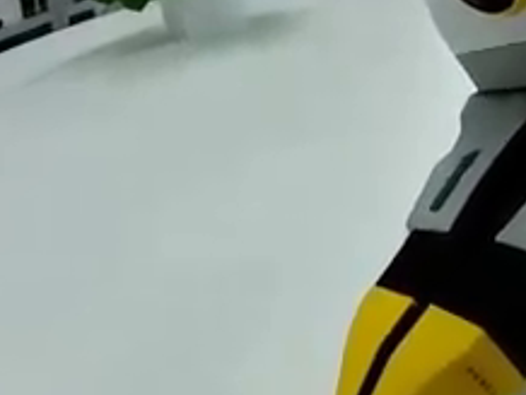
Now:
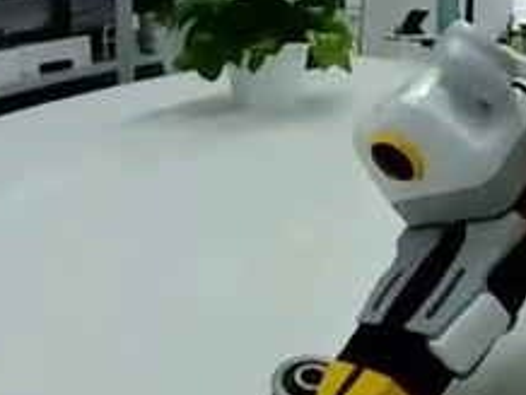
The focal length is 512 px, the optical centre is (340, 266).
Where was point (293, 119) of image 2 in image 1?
[240, 42]
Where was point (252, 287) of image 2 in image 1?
[194, 296]
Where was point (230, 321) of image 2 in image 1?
[163, 368]
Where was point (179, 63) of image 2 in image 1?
out of view
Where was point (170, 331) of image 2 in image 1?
out of view
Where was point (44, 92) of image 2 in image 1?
out of view
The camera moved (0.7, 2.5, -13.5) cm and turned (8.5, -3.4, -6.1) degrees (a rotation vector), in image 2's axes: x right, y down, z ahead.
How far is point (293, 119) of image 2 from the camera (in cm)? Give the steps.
Match in image 1: (240, 42)
Lens distortion: too large to triangulate
Depth ≈ 83.9 cm
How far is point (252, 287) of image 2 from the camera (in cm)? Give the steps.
Match in image 1: (194, 296)
Lens distortion: small
Without the rotation = (194, 296) rotated by (-8.5, 3.4, 6.1) degrees = (218, 358)
Shift in y = 358 - 287 = 71 px
Pixels from centre = 358 - 266 = 92 px
Depth = (focal length · move down - pixels from centre · move ahead) / shift = (512 · 2.5 - 92 · (-13.5)) / 71 = (1280 - (-1242)) / 71 = 2522 / 71 = 35.5 cm
